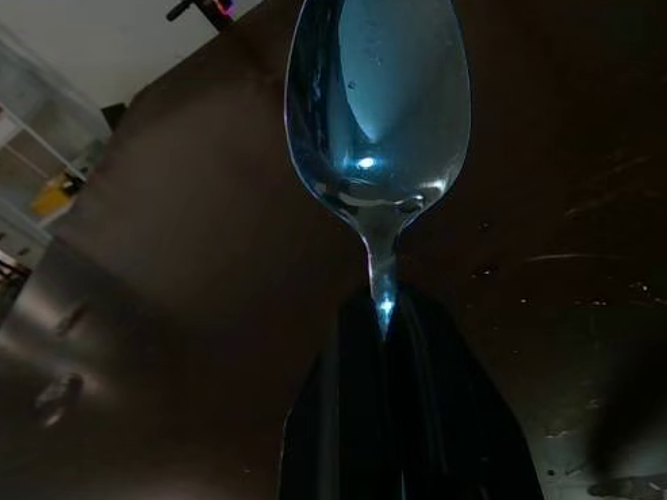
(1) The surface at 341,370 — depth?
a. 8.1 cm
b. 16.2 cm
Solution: a.
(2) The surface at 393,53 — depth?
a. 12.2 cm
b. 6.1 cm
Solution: a.
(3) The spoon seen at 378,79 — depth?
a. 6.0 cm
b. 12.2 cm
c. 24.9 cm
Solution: b.
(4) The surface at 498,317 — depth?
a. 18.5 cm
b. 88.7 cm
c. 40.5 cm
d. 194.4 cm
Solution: a.
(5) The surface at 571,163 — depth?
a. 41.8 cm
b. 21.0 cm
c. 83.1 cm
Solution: b.
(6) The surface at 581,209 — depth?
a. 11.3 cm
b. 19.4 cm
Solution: b.
